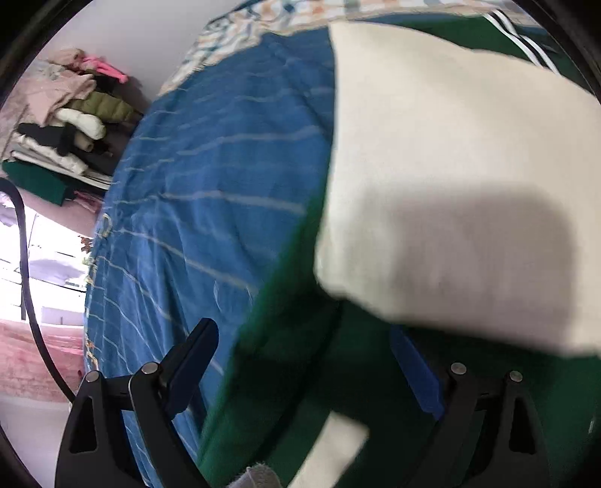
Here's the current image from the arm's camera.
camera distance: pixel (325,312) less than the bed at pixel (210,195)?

yes

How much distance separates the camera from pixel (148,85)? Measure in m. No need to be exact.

0.85 m

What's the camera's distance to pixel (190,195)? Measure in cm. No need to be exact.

23 cm

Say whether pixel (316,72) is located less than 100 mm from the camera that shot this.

no

